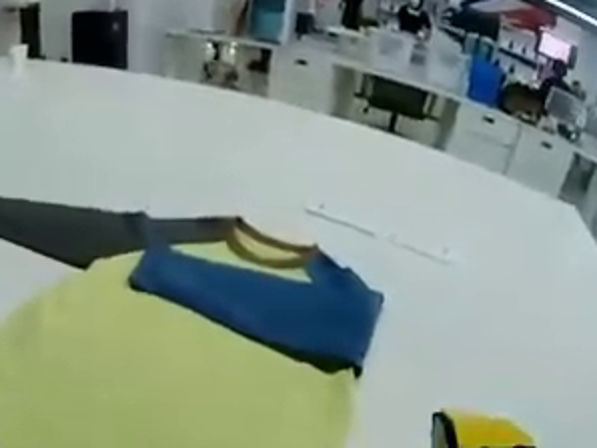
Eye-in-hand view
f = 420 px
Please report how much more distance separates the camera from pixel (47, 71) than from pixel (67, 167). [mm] 601 millimeters behind.
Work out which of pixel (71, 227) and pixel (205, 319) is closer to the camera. Pixel (205, 319), I think.
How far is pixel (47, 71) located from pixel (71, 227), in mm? Around 1108 millimeters, point to point.
